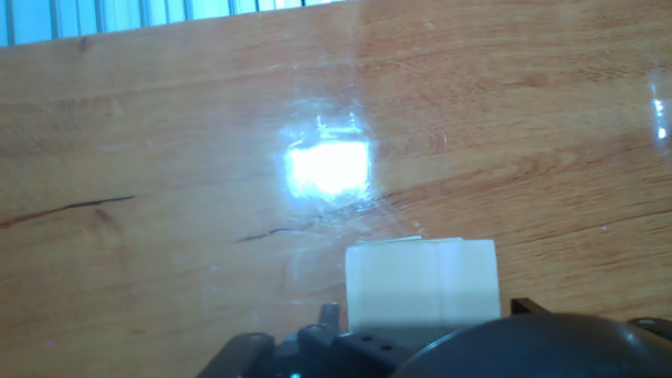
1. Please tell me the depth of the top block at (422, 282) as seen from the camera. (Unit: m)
~0.193 m
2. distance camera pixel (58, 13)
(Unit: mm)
~510 mm
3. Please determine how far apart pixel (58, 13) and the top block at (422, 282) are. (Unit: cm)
~49.4 cm
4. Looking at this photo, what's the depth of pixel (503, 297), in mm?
~475 mm
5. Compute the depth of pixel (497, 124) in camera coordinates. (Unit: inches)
~19.3 in
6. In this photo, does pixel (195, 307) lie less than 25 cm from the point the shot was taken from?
nope
